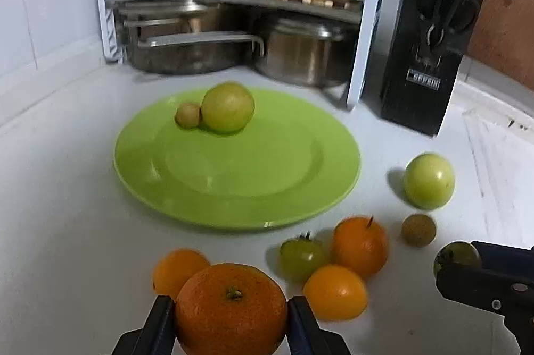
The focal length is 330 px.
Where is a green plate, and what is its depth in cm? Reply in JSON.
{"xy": [294, 161], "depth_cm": 28.3}
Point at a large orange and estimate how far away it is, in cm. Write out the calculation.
Position in the image: (229, 310)
Opposite edges: (175, 318), (286, 318)
Span in pixels = 286 - 175 = 111 px
Actual span ~ 3.7 cm
Depth = focal length * actual span / span in pixels = 330 * 3.7 / 111 = 11.0 cm
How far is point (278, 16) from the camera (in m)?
0.365
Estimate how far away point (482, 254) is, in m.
0.141
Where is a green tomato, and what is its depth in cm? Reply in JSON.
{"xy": [427, 180], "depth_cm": 23.2}
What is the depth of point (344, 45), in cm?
37.3
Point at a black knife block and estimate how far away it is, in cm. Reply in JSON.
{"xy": [419, 82], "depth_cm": 31.3}
